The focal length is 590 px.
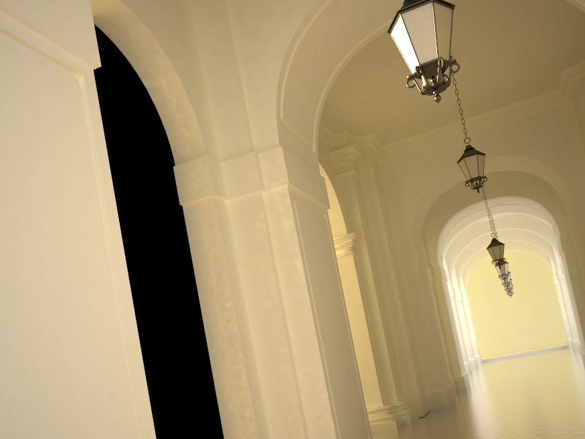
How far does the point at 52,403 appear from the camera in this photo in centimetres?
257

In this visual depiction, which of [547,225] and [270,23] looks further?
[547,225]

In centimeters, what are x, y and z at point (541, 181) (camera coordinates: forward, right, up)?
(1792, 741, 109)

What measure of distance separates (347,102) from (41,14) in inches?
366

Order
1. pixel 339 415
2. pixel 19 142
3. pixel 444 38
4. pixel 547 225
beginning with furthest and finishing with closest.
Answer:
pixel 547 225
pixel 339 415
pixel 444 38
pixel 19 142

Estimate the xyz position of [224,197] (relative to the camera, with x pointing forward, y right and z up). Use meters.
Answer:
(6.58, -0.74, 0.23)

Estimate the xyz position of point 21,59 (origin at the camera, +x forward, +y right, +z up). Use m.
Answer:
(3.15, -1.36, 0.78)

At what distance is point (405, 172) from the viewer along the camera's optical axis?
585 inches

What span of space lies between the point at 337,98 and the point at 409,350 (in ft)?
18.6

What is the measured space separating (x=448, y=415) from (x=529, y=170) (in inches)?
257

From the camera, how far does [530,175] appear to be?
18069mm

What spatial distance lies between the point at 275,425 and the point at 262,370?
0.61m

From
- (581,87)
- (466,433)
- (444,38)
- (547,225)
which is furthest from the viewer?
(547,225)

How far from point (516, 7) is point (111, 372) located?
369 inches

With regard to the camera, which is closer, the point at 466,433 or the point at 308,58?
the point at 308,58

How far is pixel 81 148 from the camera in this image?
3372 millimetres

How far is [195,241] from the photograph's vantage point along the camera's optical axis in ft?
21.0

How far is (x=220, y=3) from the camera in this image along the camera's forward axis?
7.13m

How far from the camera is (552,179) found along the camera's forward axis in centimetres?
1427

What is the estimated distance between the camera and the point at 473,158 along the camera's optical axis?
417 inches

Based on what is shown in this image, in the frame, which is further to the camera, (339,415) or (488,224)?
(488,224)

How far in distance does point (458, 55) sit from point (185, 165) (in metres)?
6.71

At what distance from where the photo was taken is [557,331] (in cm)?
3681
